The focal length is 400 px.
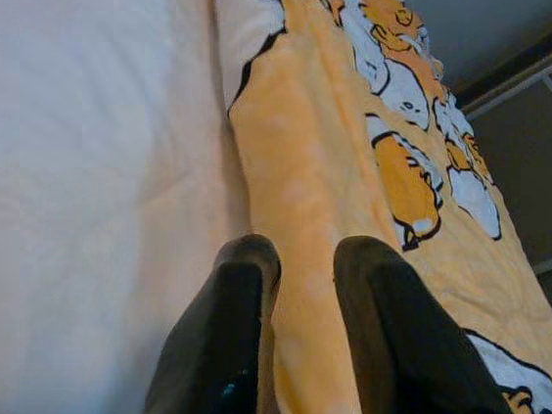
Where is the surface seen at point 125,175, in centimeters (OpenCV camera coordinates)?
(-7.1, -1.5, 18.6)

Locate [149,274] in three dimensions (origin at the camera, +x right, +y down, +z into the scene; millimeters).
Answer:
(-56, 30, 173)

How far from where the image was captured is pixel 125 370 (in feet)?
0.49

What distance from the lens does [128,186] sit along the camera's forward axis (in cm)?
18.5

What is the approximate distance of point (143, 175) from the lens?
193mm

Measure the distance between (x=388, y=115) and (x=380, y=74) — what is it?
0.09 m

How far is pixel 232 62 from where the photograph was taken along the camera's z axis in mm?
266

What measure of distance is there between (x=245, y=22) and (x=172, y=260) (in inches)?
7.10

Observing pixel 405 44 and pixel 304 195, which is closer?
pixel 304 195

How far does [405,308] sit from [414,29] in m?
0.87

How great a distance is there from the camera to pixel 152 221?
185mm

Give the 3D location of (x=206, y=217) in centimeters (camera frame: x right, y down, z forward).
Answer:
(-3.7, 0.6, 20.9)

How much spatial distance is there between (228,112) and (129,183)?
9.3 cm

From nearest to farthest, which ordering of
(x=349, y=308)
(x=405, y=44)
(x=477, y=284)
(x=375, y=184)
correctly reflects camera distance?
(x=349, y=308) → (x=375, y=184) → (x=477, y=284) → (x=405, y=44)

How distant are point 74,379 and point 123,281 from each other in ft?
0.13

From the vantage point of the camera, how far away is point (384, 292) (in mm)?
72

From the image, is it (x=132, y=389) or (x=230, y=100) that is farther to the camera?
(x=230, y=100)

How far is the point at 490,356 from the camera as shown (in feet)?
1.20

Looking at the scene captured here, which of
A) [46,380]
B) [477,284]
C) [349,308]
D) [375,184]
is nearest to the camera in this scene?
[349,308]

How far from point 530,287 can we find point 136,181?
0.59 metres

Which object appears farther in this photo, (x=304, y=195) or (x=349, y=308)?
(x=304, y=195)

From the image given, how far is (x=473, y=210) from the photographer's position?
1.722 ft

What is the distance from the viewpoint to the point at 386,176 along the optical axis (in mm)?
359
